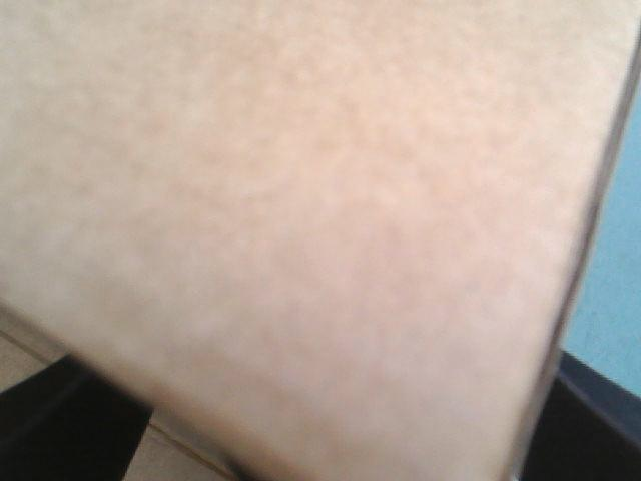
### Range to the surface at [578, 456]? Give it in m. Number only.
0.081

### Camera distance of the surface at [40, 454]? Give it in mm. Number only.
70

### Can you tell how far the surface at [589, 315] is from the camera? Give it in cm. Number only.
23.2

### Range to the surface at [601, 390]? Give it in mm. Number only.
86

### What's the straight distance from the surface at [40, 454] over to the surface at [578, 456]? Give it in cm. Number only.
8.2

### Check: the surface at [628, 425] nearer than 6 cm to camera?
no

